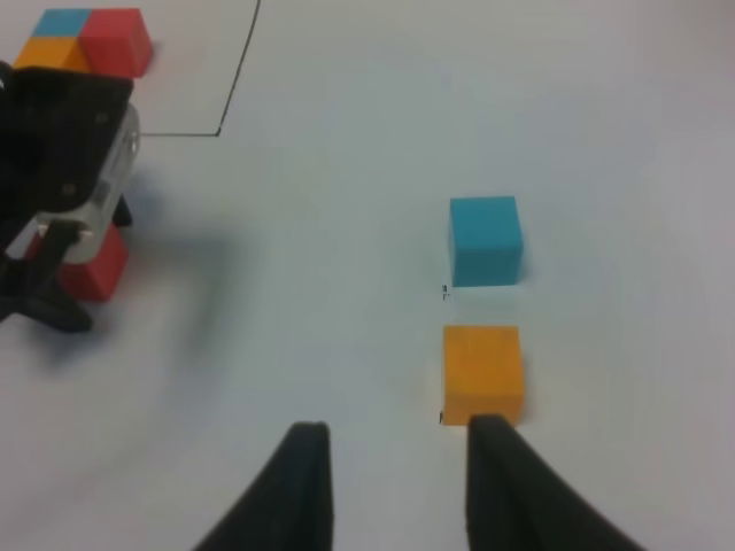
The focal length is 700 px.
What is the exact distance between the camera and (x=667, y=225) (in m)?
0.469

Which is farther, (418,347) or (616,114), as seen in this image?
(616,114)

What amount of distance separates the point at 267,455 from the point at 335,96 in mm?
309

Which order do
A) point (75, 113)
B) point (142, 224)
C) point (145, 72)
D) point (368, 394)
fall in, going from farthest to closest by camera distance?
1. point (145, 72)
2. point (142, 224)
3. point (368, 394)
4. point (75, 113)

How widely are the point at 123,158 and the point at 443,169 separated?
238 millimetres

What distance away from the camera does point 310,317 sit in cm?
43.3

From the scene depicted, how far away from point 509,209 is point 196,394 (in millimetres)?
217

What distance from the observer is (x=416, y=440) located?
38.0cm

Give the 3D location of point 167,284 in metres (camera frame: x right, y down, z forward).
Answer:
(-0.131, 0.005, 0.455)

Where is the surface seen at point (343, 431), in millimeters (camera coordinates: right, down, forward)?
(-14, 85, 385)

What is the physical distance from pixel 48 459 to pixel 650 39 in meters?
0.554

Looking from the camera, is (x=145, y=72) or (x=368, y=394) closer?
(x=368, y=394)

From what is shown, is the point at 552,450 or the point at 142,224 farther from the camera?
the point at 142,224

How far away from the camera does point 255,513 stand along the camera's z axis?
87 mm

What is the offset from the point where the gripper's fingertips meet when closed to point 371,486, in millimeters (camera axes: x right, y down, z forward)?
(-2, 79, 245)

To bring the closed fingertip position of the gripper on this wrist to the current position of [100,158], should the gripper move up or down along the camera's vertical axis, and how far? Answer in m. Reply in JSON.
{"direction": "up", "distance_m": 0.085}

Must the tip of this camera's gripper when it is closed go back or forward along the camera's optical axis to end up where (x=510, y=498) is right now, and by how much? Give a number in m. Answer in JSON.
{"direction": "back", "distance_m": 0.031}

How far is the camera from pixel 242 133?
0.545m

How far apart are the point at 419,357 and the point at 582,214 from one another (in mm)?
161

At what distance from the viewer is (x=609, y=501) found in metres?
0.356

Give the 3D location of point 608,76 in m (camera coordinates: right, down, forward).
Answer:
(0.193, -0.162, 0.572)

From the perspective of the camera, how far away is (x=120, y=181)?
1.160ft

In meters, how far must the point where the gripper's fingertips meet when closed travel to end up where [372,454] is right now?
0.264

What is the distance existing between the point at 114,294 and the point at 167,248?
0.047 meters

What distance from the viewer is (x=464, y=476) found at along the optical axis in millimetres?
367

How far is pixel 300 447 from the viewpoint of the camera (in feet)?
0.343

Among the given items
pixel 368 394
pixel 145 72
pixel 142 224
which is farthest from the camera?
pixel 145 72
